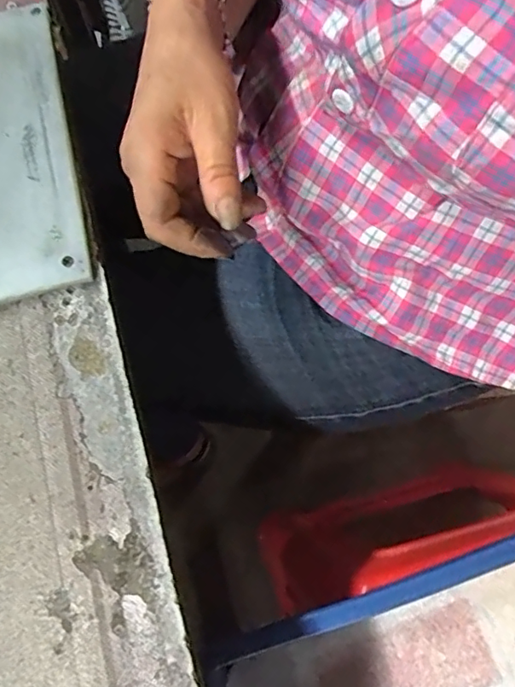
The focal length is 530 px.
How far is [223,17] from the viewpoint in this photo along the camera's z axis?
12.66 inches

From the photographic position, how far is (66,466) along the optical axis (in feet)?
0.880

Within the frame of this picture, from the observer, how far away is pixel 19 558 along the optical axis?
258 millimetres

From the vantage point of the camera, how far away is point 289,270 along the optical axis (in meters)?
0.398

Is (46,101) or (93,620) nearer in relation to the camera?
(93,620)

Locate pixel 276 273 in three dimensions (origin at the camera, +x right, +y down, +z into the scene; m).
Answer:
(0.014, -0.053, 0.397)

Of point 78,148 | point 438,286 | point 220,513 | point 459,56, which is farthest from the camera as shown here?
point 220,513

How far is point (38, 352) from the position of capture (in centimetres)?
28.4

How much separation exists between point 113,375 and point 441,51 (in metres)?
0.214

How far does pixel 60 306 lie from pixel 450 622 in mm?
354

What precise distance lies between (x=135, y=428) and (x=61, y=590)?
8.2 cm

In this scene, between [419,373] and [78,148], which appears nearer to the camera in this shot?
[78,148]

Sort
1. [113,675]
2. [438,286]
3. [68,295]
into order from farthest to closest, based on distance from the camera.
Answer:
[438,286] > [68,295] > [113,675]

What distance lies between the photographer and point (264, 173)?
37.4 centimetres

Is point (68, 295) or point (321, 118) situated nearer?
point (68, 295)

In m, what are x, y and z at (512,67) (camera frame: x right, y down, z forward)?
(0.097, -0.105, 0.201)

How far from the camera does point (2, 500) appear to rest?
0.869ft

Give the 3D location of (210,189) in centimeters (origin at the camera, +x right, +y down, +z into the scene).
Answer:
(-2.5, -8.2, 27.9)

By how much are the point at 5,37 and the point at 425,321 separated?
0.333 metres

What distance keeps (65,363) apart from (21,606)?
11.8cm

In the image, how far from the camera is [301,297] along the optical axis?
1.283 ft

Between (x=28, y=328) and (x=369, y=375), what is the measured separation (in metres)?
0.237

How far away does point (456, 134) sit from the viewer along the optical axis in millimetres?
232
